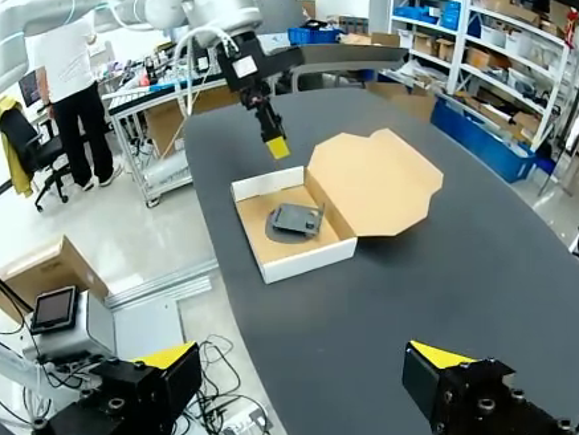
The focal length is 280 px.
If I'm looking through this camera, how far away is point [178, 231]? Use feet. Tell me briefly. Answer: In this image, the depth of point [178, 231] is roughly 5.0 feet.
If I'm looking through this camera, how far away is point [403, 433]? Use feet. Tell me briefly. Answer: In this image, the depth of point [403, 433] is roughly 0.7 feet.
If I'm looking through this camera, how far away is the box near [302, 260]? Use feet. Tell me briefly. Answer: In this image, the depth of the box near [302, 260] is roughly 1.3 feet.
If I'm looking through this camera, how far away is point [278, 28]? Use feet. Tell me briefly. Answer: In this image, the depth of point [278, 28] is roughly 8.8 feet.
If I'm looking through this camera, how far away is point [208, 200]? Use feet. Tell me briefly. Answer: In this image, the depth of point [208, 200] is roughly 1.7 feet.
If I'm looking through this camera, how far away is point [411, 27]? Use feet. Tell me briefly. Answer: In this image, the depth of point [411, 27] is roughly 9.4 feet.
